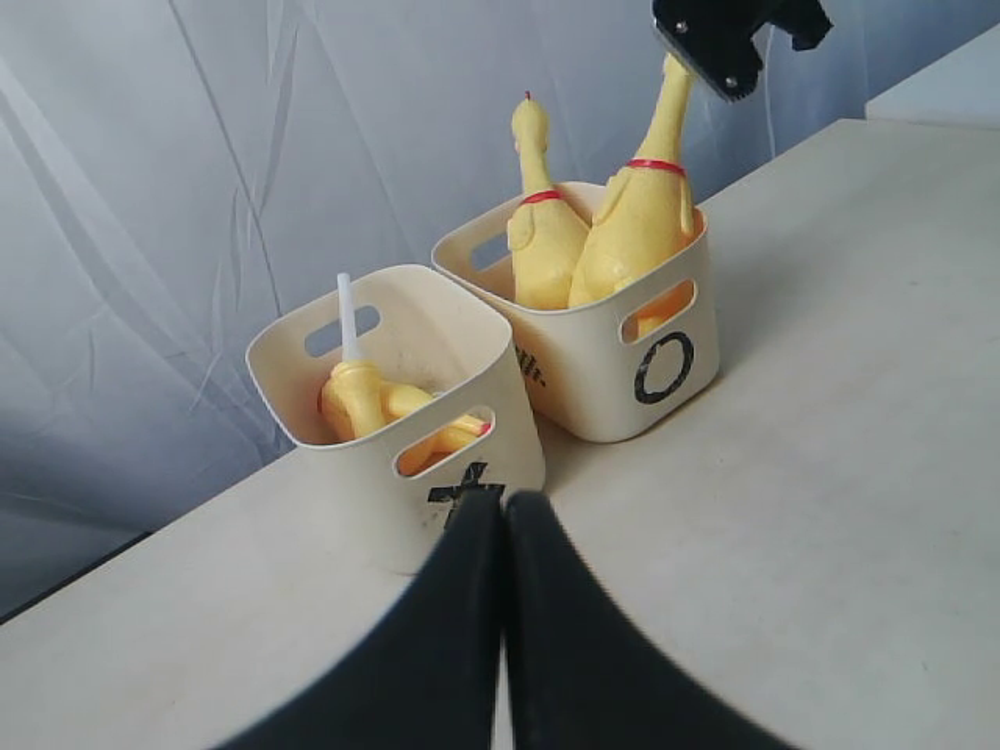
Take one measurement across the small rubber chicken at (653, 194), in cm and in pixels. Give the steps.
Real size ≈ 6.9 cm
Endpoints: (612, 177), (692, 211)
Size in the image = √((692 − 612)² + (211 − 177)²) = 87 px
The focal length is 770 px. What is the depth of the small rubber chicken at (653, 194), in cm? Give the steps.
Depth = focal length × real size ÷ size in the image = 770 × 6.9 ÷ 87 = 61.1 cm
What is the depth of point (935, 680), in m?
0.417
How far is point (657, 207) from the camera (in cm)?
59.7
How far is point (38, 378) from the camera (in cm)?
80.4
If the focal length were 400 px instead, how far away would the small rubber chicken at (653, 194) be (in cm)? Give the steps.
Depth = focal length × real size ÷ size in the image = 400 × 6.9 ÷ 87 = 31.7 cm
